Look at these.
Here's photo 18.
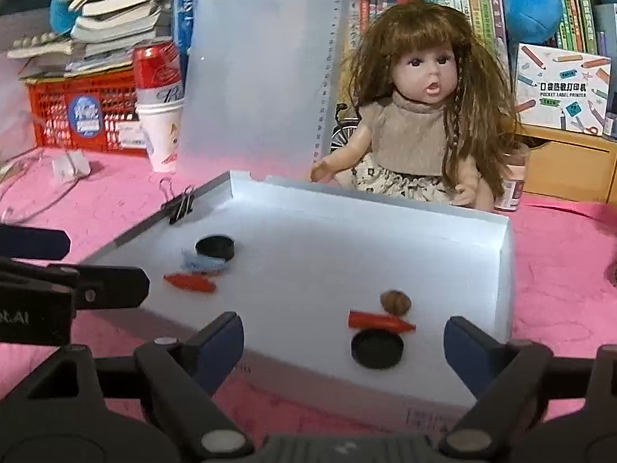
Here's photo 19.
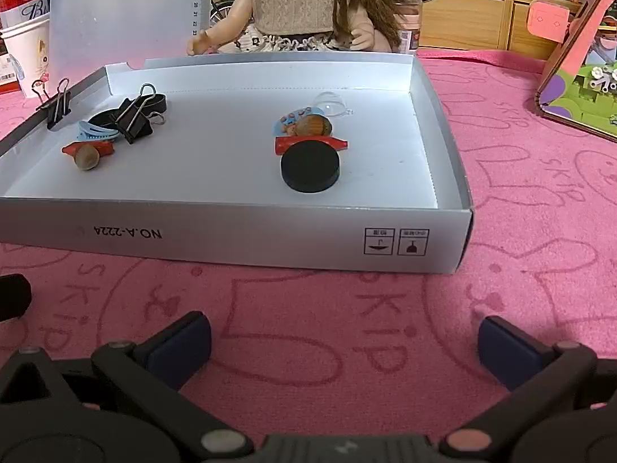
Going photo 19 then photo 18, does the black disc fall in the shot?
Yes
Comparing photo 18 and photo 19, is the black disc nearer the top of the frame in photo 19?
Yes
